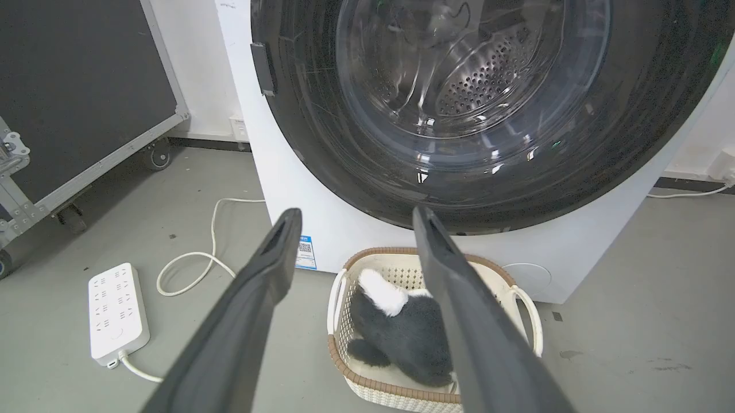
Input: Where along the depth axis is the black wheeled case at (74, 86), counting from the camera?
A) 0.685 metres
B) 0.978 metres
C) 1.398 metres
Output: A)
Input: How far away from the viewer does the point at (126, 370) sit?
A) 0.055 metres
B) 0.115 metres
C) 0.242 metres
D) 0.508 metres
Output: D)
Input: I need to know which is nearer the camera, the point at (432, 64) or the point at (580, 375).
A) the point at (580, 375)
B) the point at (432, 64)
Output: B)
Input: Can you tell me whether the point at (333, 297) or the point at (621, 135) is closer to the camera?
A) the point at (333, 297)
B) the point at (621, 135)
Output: B)
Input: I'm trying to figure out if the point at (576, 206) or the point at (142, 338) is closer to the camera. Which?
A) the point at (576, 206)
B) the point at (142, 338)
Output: A)
